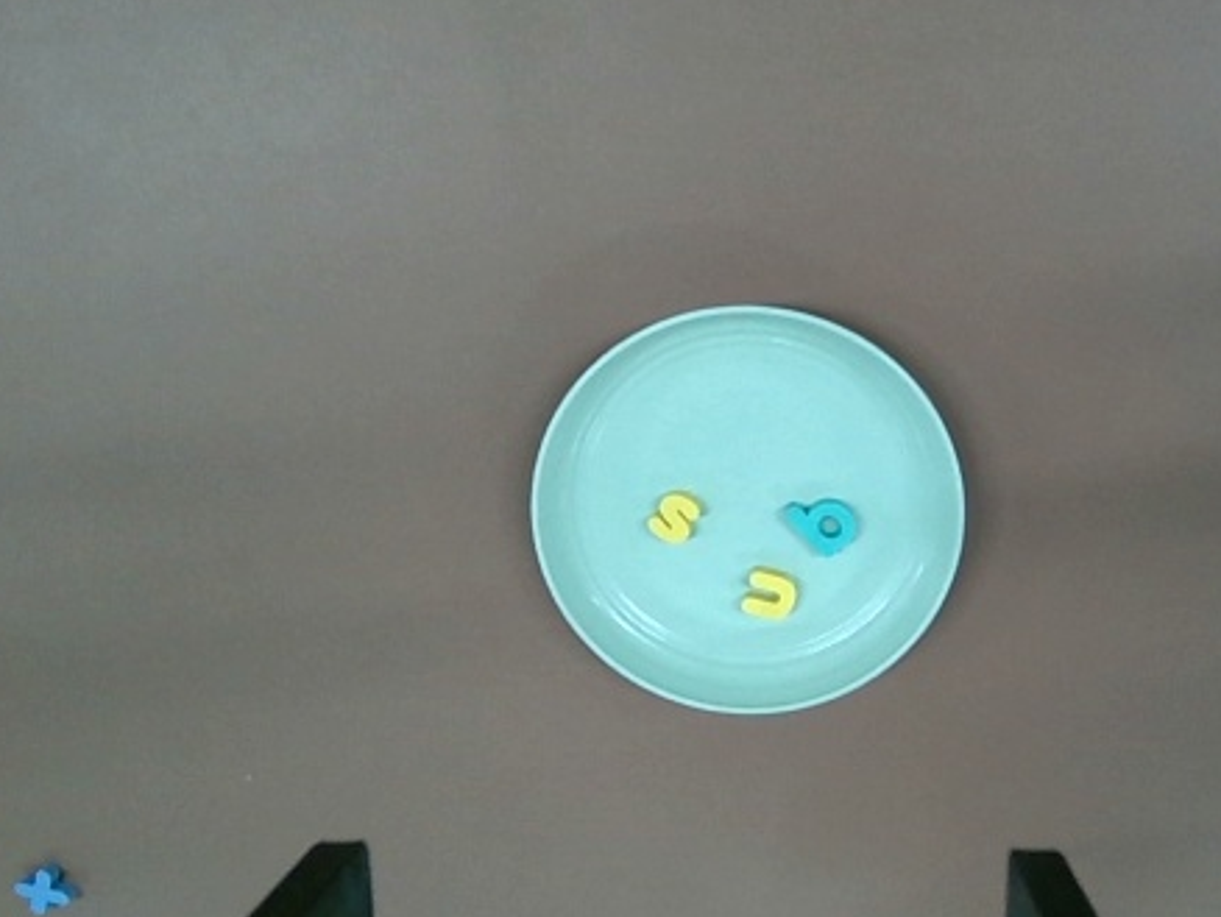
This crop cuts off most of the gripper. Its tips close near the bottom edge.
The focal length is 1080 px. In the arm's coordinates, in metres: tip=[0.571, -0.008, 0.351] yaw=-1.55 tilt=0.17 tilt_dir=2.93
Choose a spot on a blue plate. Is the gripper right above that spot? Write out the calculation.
Blue plate: at (754, 408)
Where the gripper would land: (768, 403)
Offset right in the picture ~ -0.007 m
Offset up in the picture ~ -0.003 m
Picture right, in the arm's axes = (cos(yaw), sin(yaw)) = (cos(-1.55), sin(-1.55)) = (0.021, -1.000)
Picture up, in the arm's axes = (-sin(yaw), cos(yaw)) = (1.000, 0.021)
Move = offset right * picture right + offset up * picture up = -0.007 * (0.021, -1.000) + (-0.003) * (1.000, 0.021) = (-0.003, 0.007) m
Target = tip + move = (0.571, -0.008) + (-0.003, 0.007) = (0.568, -0.001) m
Distance to move = sqrt((-0.003)**2 + 0.007**2) = 0.008 m
Lined up (within 0.02 m)? 0.008 < 0.02, so yes
